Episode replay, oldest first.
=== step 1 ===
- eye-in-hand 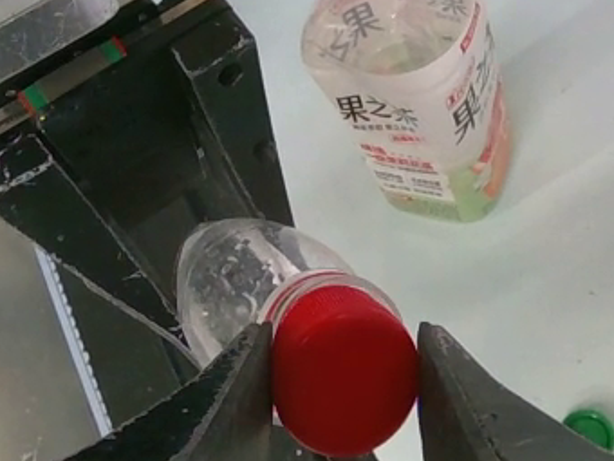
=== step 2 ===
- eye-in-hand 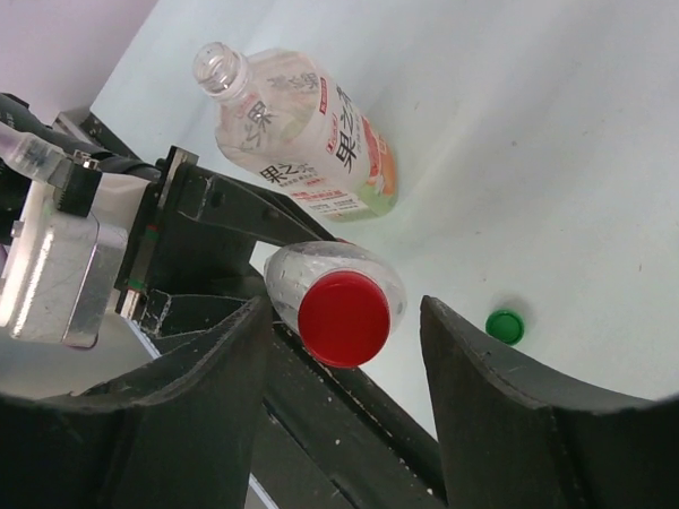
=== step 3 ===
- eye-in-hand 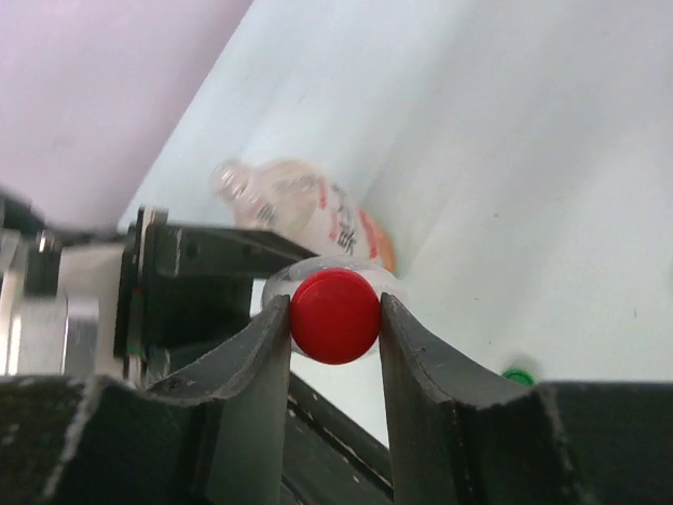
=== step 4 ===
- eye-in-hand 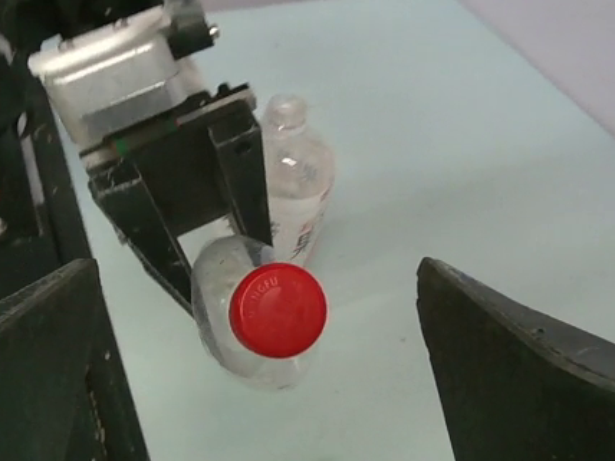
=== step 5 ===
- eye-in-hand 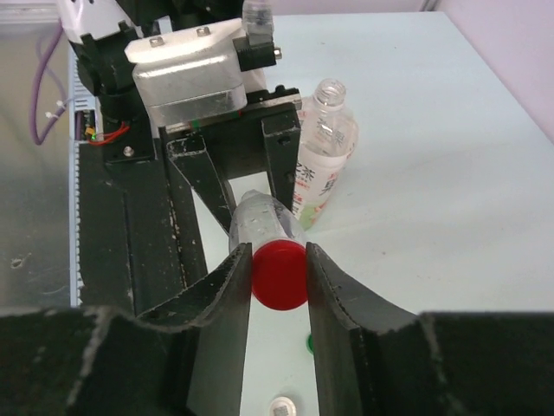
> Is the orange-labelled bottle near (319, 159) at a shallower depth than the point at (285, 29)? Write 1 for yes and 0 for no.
1
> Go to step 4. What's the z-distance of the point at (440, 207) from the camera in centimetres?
65.3
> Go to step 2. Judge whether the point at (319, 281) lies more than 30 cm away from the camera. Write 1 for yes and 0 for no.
0
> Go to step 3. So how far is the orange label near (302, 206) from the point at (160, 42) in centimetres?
58.4
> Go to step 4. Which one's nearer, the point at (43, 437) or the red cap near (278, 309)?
point at (43, 437)
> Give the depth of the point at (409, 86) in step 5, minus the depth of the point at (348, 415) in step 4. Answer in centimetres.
19.8
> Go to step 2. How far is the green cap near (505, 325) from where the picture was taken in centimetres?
36.0
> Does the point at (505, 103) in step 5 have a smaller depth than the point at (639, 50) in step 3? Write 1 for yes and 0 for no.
0
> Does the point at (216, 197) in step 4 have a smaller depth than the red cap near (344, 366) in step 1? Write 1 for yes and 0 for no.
0
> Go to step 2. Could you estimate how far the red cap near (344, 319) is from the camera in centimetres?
14.8
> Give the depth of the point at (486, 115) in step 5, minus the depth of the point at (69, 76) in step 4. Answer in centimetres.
50.3
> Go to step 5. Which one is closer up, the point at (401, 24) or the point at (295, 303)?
point at (295, 303)
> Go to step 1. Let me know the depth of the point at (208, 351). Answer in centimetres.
20.1
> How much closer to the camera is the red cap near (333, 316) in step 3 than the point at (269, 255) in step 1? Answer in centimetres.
5.6
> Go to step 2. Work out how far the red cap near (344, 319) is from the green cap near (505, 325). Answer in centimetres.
25.4
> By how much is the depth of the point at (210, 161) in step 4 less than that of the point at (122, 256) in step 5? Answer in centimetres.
16.8
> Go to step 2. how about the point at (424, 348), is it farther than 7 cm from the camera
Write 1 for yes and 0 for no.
1
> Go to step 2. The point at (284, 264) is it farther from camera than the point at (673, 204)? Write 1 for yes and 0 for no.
0
